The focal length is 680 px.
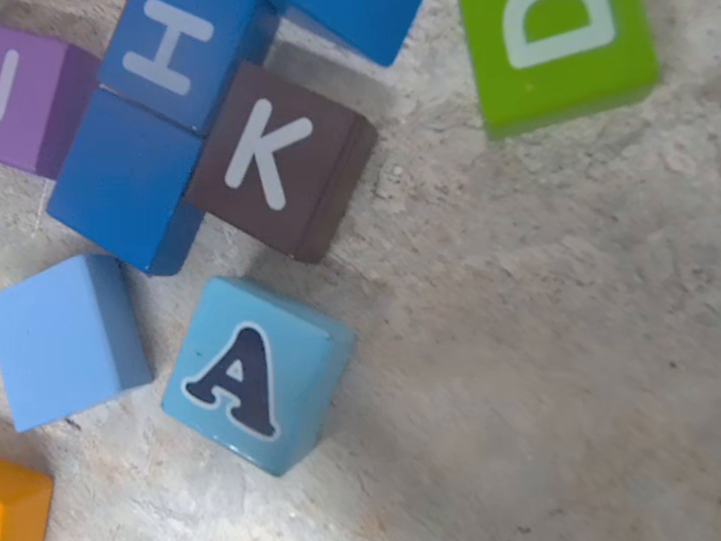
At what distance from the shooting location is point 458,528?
0.485 ft

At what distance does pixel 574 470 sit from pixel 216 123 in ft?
0.323

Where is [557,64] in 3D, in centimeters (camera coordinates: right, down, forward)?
(3.5, -3.5, 12.7)

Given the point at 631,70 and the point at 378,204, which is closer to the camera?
the point at 631,70

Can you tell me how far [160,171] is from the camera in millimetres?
144

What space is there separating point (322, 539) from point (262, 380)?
0.041m

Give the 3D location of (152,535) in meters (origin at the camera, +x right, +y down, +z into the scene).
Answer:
(-0.051, 0.060, 0.164)

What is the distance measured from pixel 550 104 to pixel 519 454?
6.6 cm

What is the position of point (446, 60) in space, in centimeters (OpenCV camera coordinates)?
(1.8, -4.3, 14.8)

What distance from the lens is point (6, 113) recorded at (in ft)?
0.499

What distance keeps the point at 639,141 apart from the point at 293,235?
0.234 ft

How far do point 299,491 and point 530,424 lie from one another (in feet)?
0.172

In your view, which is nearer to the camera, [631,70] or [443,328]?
[631,70]

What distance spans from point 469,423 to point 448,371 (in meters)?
0.011

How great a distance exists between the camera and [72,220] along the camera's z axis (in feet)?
0.489

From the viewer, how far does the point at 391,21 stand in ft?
0.474

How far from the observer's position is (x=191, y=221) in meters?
0.153

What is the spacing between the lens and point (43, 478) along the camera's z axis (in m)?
0.167

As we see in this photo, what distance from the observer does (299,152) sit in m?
0.138

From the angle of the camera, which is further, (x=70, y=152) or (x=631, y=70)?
(x=70, y=152)

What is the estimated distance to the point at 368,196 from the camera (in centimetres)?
15.2
